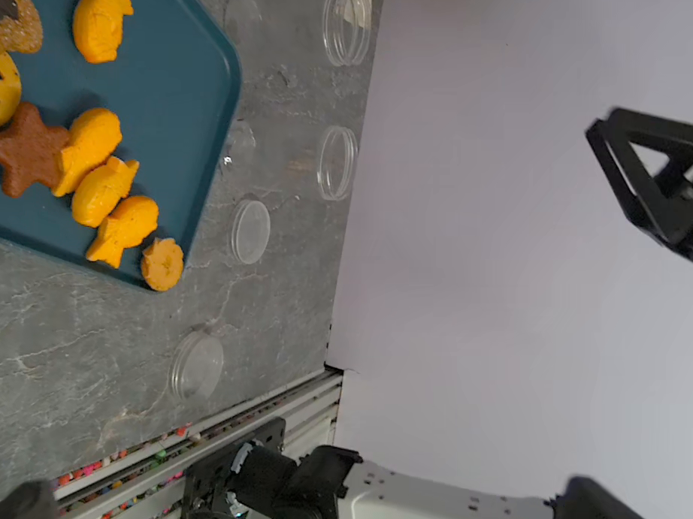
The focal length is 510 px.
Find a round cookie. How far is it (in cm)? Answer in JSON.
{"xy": [0, 21], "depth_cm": 26.7}
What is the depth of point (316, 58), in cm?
62.5
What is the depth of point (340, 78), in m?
0.694
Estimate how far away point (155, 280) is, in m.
0.401
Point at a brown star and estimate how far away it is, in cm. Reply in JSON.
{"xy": [25, 146], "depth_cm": 28.7}
